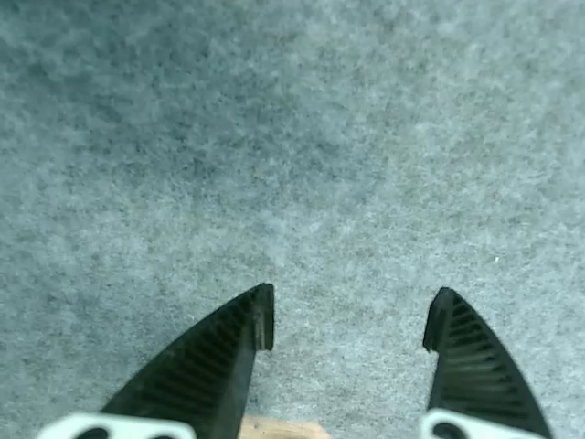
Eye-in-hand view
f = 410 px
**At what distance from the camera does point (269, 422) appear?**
17.9 cm

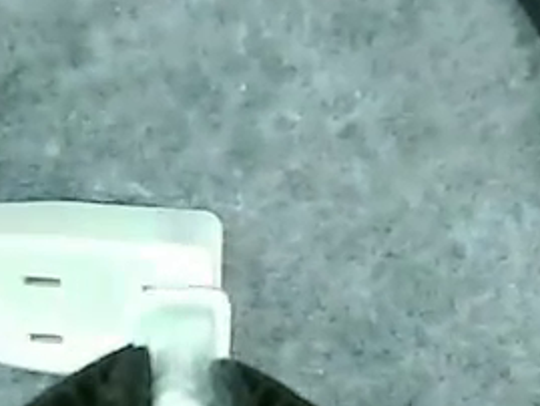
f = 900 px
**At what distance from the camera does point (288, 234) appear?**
17.7 cm

